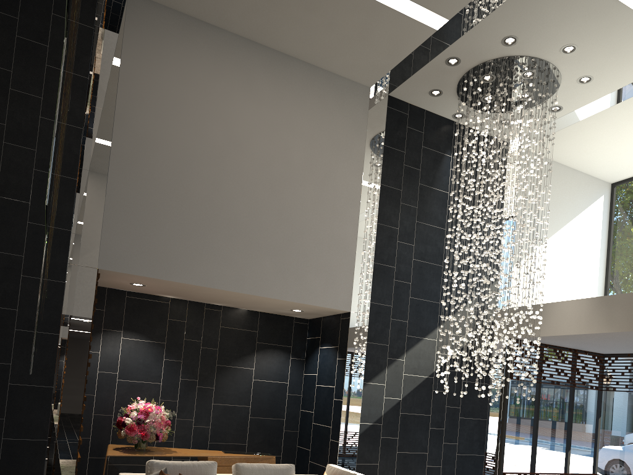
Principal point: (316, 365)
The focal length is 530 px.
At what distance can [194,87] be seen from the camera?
6282mm

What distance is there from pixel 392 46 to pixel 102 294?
4790 millimetres

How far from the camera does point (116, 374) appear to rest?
23.3 ft

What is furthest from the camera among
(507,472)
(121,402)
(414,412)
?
(507,472)

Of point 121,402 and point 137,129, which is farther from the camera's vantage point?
point 121,402

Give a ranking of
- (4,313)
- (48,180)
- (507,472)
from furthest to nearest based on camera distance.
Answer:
(507,472) → (4,313) → (48,180)

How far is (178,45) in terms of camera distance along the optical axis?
6.20 meters

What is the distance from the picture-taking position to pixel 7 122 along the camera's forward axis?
5.42 meters

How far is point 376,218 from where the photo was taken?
743 cm

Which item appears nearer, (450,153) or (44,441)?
(44,441)

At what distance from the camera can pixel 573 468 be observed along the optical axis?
365 inches

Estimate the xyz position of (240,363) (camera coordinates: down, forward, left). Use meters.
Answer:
(-0.03, 7.89, 1.13)

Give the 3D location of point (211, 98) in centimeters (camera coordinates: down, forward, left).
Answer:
(-319, 637, 126)

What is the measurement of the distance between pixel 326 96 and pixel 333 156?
2.60 ft

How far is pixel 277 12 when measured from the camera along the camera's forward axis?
6.06 m

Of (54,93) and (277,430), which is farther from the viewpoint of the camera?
(277,430)

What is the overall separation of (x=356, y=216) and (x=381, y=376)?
7.32ft

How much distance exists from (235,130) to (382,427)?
170 inches

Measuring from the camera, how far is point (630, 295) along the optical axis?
6811 mm

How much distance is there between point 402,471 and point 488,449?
5.45ft

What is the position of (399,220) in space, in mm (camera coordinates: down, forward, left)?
(-2072, 7614, -1188)

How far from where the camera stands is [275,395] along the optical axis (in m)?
8.14

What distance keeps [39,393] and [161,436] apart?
61.1 inches
